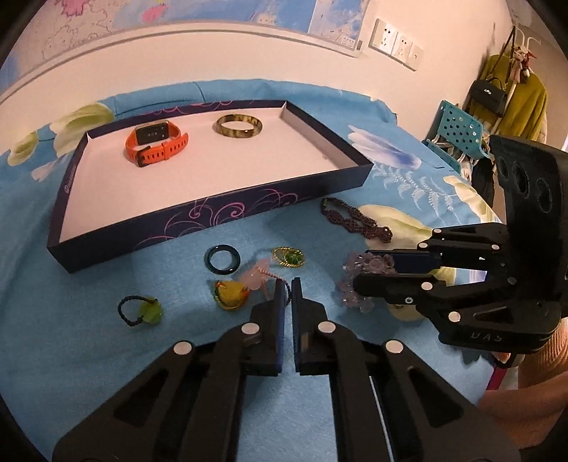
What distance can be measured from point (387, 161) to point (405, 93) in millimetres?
473

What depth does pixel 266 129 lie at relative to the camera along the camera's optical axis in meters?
0.279

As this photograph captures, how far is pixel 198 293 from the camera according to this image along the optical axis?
122 millimetres

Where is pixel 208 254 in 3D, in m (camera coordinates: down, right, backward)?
(0.017, -0.051, -0.138)

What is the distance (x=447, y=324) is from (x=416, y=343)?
0.060m

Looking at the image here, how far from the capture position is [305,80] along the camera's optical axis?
37.9cm

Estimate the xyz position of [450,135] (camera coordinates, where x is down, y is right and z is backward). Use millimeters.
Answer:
(-413, 730, -697)

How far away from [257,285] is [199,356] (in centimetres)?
6.7

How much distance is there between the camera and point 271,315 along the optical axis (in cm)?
9.1

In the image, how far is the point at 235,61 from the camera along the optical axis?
0.286m

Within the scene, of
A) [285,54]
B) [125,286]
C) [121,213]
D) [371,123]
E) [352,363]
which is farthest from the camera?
[371,123]

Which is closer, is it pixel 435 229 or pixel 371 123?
pixel 435 229

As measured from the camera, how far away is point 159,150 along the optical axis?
0.591 feet

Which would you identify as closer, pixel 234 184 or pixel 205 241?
pixel 205 241

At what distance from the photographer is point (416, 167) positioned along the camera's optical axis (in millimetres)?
323

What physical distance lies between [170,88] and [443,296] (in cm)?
40.3

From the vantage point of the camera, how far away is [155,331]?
0.325ft
